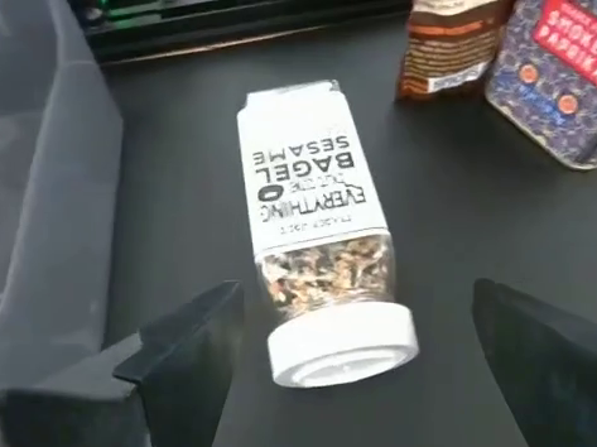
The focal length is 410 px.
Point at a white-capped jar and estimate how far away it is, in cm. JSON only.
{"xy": [342, 339], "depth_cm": 10.8}
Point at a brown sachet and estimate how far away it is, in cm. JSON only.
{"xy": [455, 25], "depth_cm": 17.0}
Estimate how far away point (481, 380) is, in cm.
13.9
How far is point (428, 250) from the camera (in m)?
0.163
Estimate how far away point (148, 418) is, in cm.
6.1
